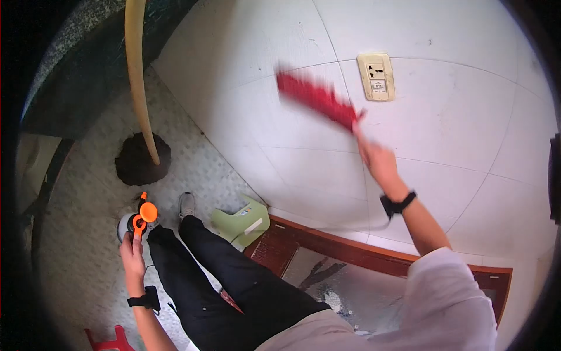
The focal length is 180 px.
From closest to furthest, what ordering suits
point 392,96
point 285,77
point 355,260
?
point 392,96, point 285,77, point 355,260

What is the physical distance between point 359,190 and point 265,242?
2.954 ft

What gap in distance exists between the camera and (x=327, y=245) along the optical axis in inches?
41.52

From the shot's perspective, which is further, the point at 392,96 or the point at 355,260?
the point at 355,260

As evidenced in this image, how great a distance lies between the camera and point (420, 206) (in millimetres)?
343

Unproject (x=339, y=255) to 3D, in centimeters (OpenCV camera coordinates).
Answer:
(31.0, 47.1, 102.3)

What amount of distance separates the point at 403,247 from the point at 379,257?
15.2cm

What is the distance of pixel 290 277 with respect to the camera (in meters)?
1.047

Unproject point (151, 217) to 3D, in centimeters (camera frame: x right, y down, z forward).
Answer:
(-28.8, 7.8, 28.5)

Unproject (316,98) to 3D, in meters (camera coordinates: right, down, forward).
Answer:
(0.070, -0.210, 0.429)

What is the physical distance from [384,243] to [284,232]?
2.303ft

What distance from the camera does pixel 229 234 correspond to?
1.041m

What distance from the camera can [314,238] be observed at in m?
1.114

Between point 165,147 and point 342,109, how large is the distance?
30.26 inches

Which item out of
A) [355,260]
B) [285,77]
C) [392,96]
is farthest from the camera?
[355,260]

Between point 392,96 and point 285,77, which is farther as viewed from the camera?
point 285,77

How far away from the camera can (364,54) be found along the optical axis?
10.85 inches

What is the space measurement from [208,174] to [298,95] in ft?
2.571

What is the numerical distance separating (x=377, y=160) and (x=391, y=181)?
0.202ft

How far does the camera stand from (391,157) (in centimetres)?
39.0

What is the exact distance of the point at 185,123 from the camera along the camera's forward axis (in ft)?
2.699

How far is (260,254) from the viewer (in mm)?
1266

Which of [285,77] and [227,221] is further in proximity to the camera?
[227,221]
